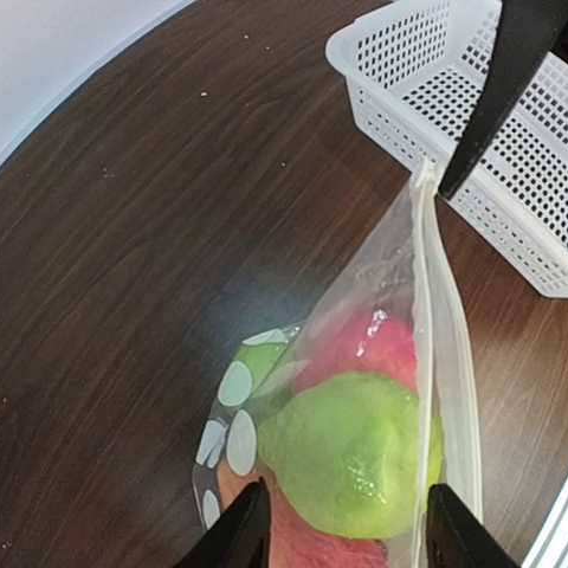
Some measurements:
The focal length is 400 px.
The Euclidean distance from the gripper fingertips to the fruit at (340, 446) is 0.038 metres.
